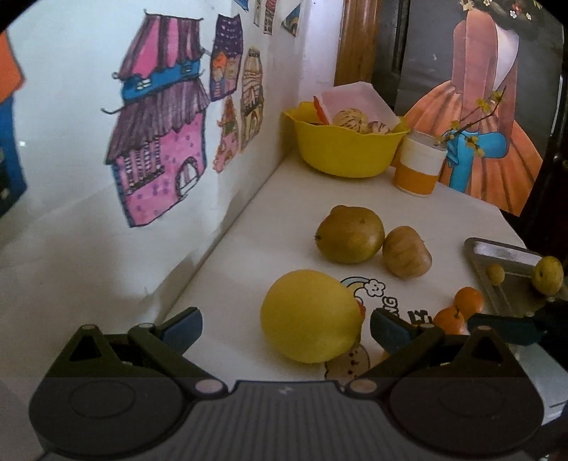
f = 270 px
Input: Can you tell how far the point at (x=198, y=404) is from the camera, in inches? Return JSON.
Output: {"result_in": 2.1}
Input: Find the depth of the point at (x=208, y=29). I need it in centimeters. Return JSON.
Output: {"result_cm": 11.0}
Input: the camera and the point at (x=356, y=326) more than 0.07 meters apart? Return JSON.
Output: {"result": true}
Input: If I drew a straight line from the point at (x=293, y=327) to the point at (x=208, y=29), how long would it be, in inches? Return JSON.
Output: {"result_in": 7.1}
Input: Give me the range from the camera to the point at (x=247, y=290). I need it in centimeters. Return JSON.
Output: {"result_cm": 20.9}
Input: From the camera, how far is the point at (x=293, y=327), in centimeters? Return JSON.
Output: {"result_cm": 13.9}
